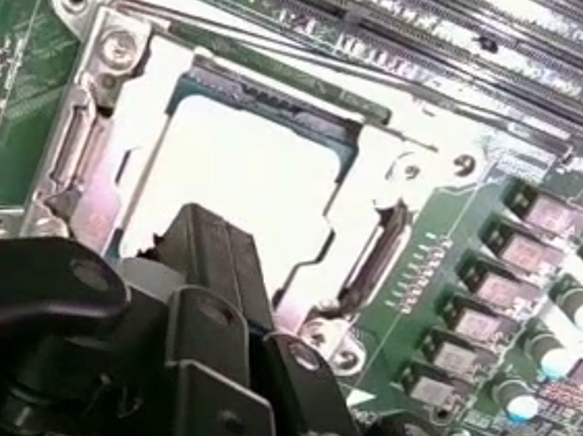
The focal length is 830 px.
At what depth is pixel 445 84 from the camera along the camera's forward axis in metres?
0.19

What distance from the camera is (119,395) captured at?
107 mm

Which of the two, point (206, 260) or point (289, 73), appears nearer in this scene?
point (206, 260)

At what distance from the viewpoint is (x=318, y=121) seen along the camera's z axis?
18.8 cm

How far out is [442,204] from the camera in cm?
20.2

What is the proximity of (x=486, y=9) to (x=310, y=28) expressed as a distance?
3.6 centimetres

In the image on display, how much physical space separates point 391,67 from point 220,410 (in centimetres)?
11.3

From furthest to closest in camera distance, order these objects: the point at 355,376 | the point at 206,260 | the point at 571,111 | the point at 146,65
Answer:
1. the point at 355,376
2. the point at 571,111
3. the point at 146,65
4. the point at 206,260

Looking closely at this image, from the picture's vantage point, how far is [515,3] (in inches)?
7.29

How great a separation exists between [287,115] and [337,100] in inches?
0.44

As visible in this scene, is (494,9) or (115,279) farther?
(494,9)

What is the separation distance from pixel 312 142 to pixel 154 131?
0.03 metres

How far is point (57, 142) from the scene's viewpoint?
7.02 inches

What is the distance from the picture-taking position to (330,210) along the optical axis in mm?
192

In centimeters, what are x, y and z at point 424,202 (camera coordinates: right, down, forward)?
(2.9, -0.3, 19.8)

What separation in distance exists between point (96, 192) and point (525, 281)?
0.11 meters

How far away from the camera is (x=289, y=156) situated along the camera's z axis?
0.18 meters

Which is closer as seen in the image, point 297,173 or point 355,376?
point 297,173

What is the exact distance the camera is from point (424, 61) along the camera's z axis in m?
0.19

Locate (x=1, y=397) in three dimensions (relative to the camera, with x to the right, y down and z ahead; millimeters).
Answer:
(-37, 23, 100)

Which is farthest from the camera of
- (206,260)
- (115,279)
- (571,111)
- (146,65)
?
(571,111)

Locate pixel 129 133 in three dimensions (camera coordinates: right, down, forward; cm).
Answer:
(-3.5, -1.8, 17.8)

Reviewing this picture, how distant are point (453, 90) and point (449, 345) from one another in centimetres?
6.2
